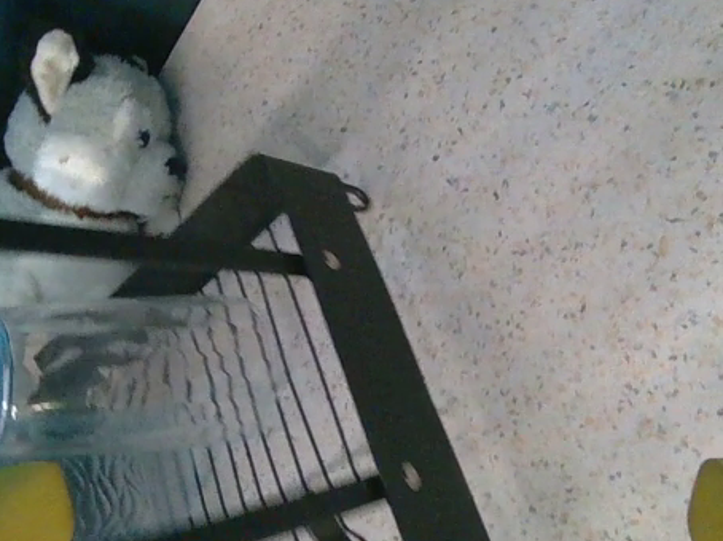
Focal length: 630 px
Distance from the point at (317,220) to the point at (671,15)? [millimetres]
Approximately 161 mm
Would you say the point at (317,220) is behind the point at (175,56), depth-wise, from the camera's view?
Nope
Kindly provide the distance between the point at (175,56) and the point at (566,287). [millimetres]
Approximately 346 mm
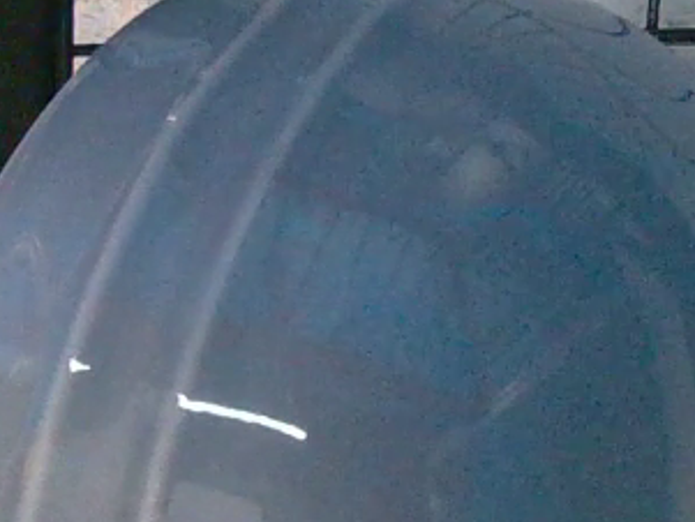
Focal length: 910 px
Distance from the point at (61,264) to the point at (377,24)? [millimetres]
Approximately 35 mm
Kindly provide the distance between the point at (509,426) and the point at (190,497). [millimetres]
Approximately 22 mm
